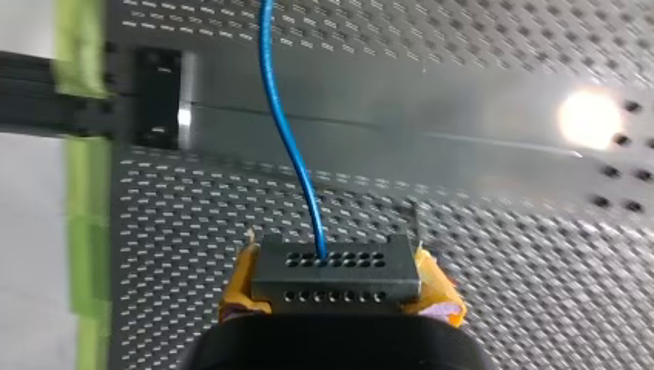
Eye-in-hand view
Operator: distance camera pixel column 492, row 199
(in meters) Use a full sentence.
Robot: Along the camera's viewing axis, pixel column 492, row 199 is 0.45 meters out.
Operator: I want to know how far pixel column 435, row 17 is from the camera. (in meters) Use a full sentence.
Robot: The scene depth at pixel column 435, row 17 is 0.42 meters.
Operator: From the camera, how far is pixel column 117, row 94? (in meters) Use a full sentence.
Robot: The camera sees pixel column 117, row 94 at a depth of 0.48 meters.
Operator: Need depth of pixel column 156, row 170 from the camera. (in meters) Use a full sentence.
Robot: The estimated depth of pixel column 156, row 170 from the camera is 0.49 meters.
